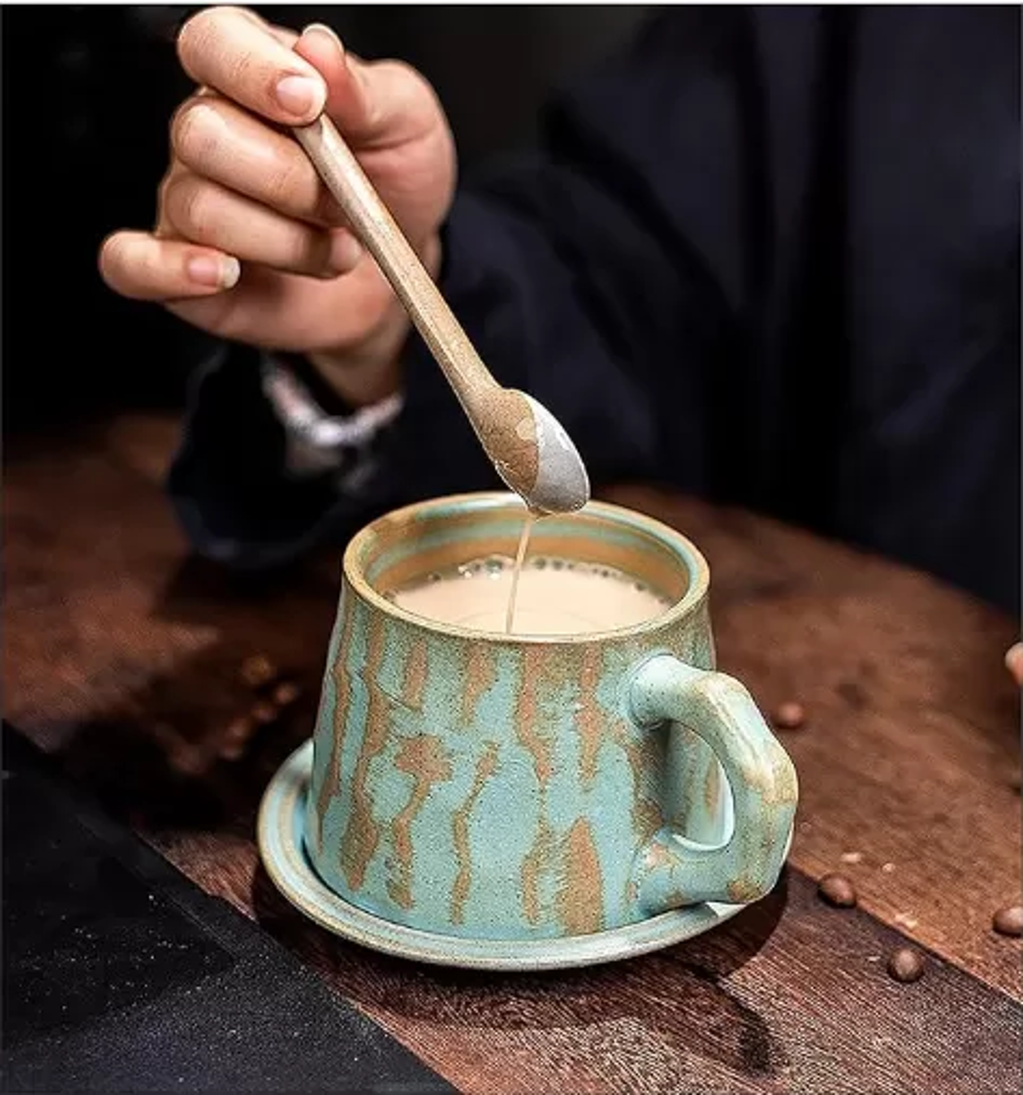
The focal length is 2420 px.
Input: Estimate how far from the lens the ceramic mug at (x=535, y=745) is. Reply in plain English.
Output: The z-distance from the camera to the ceramic mug at (x=535, y=745) is 553mm.
Input: Estimate depth: the surface at (x=381, y=76). Reply in plain English.
Output: The surface at (x=381, y=76) is at a depth of 727mm.
Input: Give the depth of the ceramic saucer relative to the camera. Reply in plain English.
Output: Seen from the camera, the ceramic saucer lies at a depth of 568mm.
Input: Give me the direct distance from the ceramic saucer at (x=435, y=944) to the ceramic mug at (x=535, y=745). Reply in plain English.
Output: Between the ceramic saucer at (x=435, y=944) and the ceramic mug at (x=535, y=745), the distance is 55mm.
Input: I'm checking: the surface at (x=747, y=925) further than 400mm from the camera? (Y/N)
Output: Y
Input: Find which of the surface at (x=580, y=825) and the surface at (x=779, y=613) lies farther from the camera. Reply in plain English.
Output: Of the surface at (x=580, y=825) and the surface at (x=779, y=613), the more distant from the viewpoint is the surface at (x=779, y=613).
Input: If I drew a straight line from the surface at (x=381, y=76) to the surface at (x=580, y=825), how long would it be? Reply in plain English.
Output: Straight-line distance, the surface at (x=381, y=76) to the surface at (x=580, y=825): 270mm.
